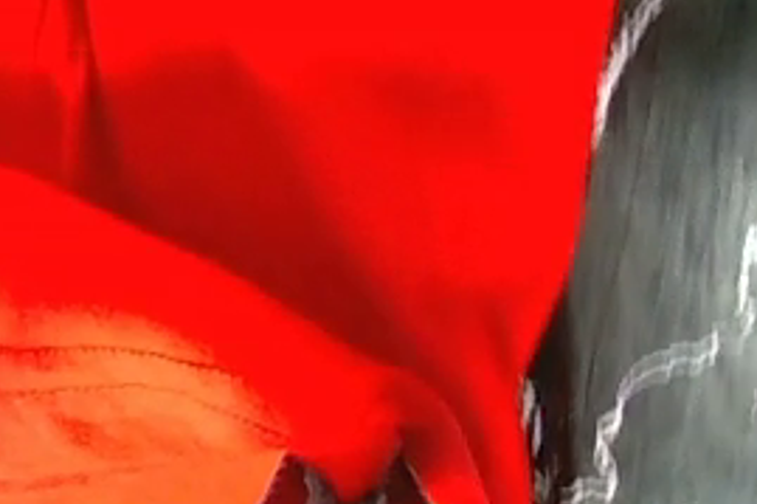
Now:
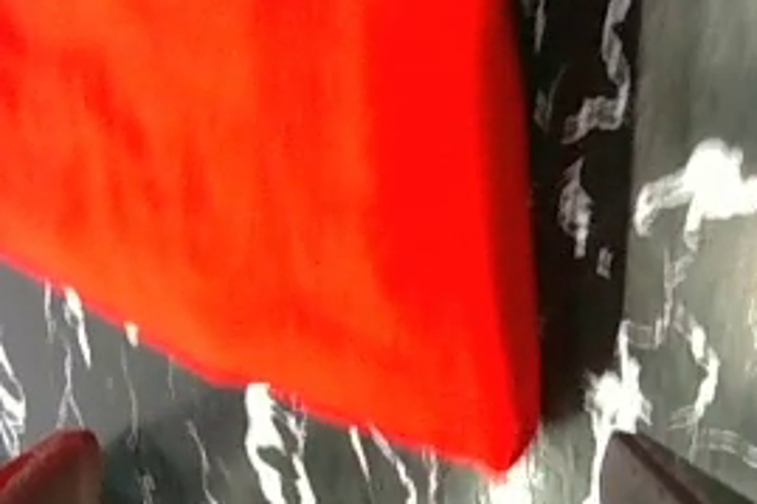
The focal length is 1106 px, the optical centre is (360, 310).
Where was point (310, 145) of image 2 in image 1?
out of view
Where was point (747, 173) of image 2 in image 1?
out of view
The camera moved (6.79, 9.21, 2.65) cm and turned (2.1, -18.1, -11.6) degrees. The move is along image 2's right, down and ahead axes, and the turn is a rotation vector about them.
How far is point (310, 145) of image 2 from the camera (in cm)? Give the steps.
Same point in image 1: out of view, so can't triangulate
Depth ≈ 19.6 cm
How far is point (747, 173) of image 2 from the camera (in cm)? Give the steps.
Same point in image 1: out of view, so can't triangulate
Depth ≈ 16.0 cm
